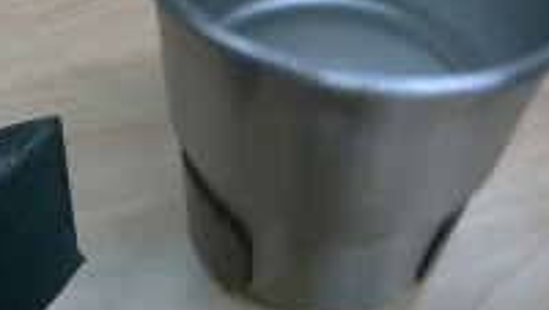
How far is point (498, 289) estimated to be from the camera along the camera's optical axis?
0.492ft

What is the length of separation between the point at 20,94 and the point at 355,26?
0.348 feet

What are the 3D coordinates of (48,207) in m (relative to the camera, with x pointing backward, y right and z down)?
(-0.081, -0.030, 0.007)

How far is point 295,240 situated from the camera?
0.378 ft

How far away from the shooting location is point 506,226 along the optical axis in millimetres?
161

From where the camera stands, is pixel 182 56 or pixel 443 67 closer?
pixel 182 56

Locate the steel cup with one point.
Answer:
(363, 53)

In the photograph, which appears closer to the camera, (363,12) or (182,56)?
(182,56)

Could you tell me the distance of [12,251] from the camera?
0.243ft

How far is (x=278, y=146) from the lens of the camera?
9.2cm

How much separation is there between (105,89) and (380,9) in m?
0.091

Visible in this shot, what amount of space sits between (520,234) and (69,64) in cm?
14.5

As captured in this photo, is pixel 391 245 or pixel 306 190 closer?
pixel 306 190

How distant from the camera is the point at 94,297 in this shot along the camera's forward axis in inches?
5.71

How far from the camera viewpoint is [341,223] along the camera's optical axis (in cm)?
10.5

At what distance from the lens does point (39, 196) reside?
7.9 centimetres

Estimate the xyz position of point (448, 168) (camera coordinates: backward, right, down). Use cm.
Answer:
(-9.7, 2.9, 0.2)
